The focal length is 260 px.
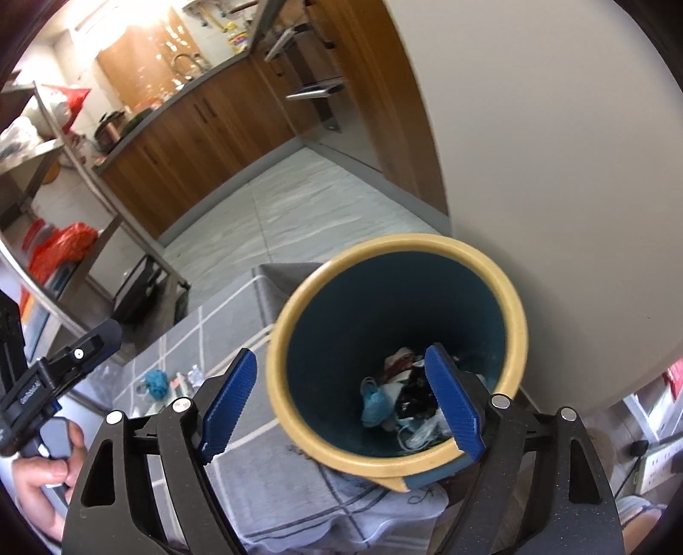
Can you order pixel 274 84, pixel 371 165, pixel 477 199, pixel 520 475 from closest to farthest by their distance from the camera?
pixel 477 199 < pixel 520 475 < pixel 371 165 < pixel 274 84

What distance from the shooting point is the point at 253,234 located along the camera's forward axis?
103.9 cm

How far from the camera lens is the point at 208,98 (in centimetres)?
110.4

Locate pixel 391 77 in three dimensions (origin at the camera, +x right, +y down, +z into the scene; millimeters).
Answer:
(87, -361, 356)

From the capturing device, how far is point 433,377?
0.10m

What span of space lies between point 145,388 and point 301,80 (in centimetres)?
101.3

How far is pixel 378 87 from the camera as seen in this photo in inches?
16.20

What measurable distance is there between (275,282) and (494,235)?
348 mm

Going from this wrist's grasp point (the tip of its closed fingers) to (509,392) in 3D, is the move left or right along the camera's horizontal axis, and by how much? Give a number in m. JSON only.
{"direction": "right", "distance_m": 0.123}

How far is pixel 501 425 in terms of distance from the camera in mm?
58

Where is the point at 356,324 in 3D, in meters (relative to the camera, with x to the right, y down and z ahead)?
(0.021, 0.060, 0.375)

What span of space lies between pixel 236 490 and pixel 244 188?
62.90 inches

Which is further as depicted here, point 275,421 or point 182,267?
point 182,267

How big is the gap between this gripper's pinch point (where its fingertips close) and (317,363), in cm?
20.9

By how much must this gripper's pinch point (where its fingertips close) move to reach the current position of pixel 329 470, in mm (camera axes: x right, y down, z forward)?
(-13, 139, 71)

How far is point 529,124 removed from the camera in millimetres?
118

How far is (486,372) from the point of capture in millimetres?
275

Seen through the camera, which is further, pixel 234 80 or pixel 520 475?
pixel 234 80

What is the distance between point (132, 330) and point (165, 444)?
110.1 cm

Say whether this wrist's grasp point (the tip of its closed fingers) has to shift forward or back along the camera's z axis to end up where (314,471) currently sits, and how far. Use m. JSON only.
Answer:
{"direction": "forward", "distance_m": 0.071}

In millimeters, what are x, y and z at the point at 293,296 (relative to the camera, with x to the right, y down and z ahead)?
(-58, 17, 311)

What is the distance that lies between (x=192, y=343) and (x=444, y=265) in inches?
16.20

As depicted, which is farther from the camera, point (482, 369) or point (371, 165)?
point (371, 165)

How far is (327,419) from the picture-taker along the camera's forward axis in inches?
10.74

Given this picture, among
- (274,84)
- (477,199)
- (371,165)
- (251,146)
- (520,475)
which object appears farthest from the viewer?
(251,146)

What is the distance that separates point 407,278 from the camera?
1.075 ft

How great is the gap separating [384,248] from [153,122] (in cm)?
163.9
